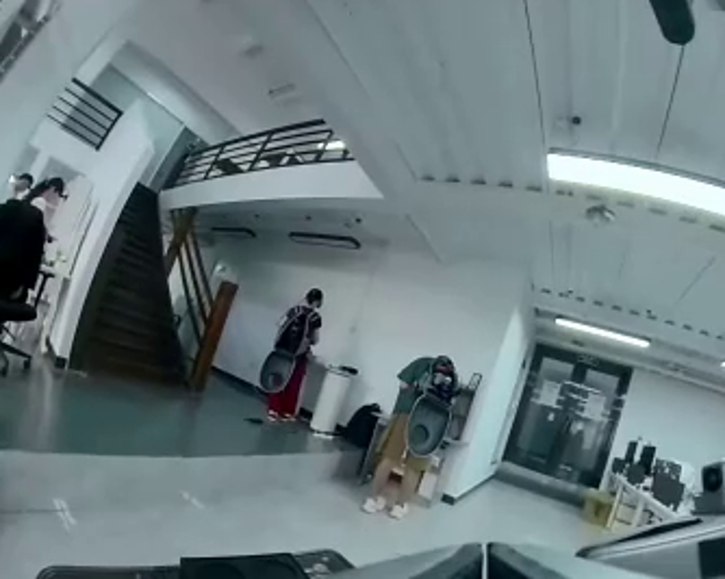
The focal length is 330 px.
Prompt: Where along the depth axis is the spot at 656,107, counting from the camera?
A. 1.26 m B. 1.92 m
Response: A.

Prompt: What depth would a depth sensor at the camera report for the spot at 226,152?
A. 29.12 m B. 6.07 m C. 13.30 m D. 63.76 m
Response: B.

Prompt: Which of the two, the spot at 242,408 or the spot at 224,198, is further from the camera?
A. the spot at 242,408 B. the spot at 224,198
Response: B.

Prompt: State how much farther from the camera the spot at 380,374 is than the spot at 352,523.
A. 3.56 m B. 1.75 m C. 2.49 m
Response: B.

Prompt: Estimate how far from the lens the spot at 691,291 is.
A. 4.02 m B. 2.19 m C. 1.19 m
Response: B.

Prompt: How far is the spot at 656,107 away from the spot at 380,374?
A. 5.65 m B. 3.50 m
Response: B.

